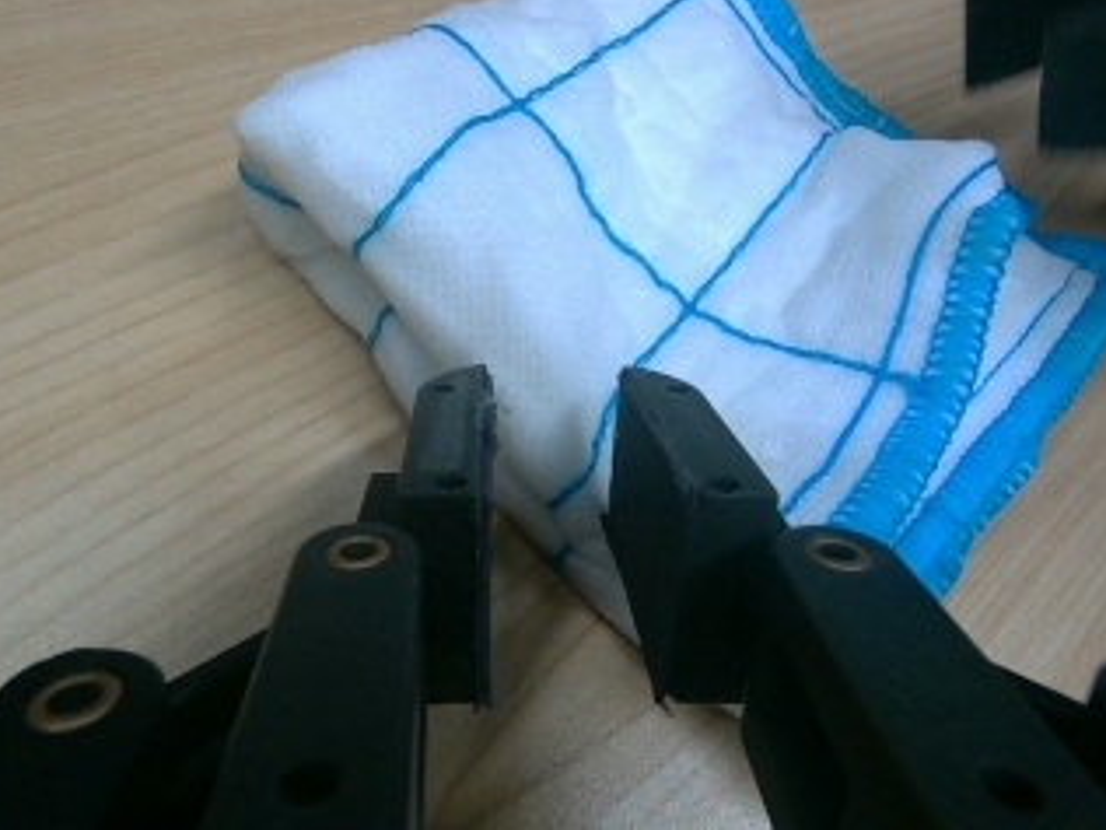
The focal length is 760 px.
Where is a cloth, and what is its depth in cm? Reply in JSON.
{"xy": [687, 218], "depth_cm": 13.4}
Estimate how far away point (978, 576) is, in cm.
12.8
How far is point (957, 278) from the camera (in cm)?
13.0
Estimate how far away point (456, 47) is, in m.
0.111
